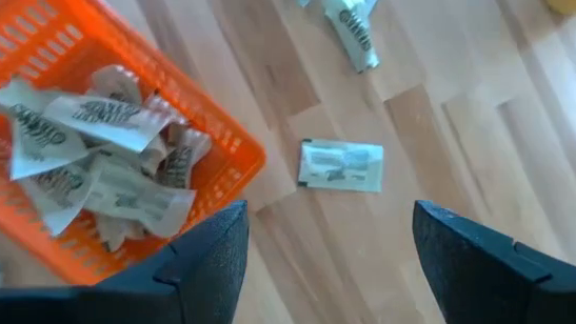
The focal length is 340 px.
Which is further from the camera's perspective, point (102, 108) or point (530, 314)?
point (102, 108)

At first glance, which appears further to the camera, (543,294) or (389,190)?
(389,190)

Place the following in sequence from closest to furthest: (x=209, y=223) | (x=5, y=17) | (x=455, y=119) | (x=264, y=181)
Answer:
1. (x=209, y=223)
2. (x=5, y=17)
3. (x=264, y=181)
4. (x=455, y=119)

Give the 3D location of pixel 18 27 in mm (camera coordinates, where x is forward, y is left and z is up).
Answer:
(186, 144, 72)

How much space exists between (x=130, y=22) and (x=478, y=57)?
267 mm

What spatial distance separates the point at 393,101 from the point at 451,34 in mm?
78

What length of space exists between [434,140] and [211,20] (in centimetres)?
19.0

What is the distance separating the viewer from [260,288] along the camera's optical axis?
0.240 metres

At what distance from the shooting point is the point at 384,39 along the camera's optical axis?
261 millimetres

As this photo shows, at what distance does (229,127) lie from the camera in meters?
0.186

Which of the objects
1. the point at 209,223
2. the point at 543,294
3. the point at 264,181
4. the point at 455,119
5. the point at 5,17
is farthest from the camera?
the point at 455,119

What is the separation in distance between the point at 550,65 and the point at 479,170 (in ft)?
0.384

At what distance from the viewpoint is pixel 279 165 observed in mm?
246

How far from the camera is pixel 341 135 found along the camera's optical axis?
0.831 ft

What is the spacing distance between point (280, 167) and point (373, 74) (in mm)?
101

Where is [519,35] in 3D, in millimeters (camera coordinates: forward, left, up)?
(279, -198, 108)

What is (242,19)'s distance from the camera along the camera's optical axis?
9.67 inches

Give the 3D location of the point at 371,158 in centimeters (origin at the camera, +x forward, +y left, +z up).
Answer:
(25.5, -6.3, 0.3)

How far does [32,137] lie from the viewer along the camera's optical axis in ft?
0.615

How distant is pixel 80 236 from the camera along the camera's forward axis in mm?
200

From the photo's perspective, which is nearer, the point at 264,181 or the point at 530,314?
the point at 530,314

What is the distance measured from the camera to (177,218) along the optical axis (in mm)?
203

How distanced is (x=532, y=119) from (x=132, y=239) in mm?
319
